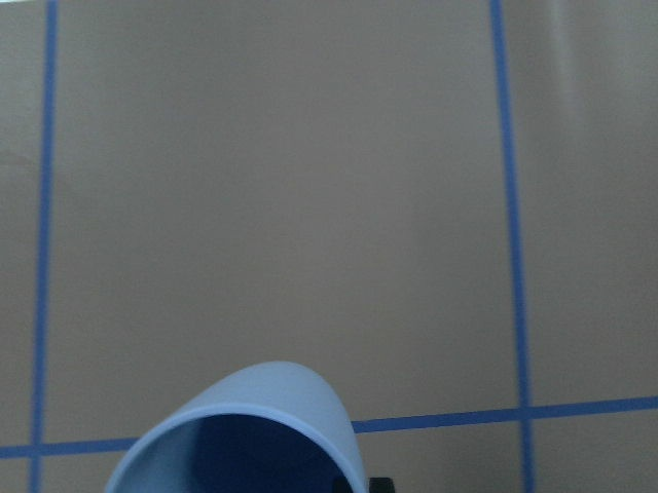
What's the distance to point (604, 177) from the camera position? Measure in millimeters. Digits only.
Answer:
415
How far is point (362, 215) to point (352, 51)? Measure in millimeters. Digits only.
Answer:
148
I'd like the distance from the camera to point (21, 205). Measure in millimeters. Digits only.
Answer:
412
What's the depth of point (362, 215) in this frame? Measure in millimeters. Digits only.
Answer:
414
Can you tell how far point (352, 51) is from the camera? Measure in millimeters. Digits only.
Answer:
427
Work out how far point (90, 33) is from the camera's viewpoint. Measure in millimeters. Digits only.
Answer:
427
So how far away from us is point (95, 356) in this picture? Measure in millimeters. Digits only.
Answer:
400
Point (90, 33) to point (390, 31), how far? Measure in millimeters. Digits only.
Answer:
268
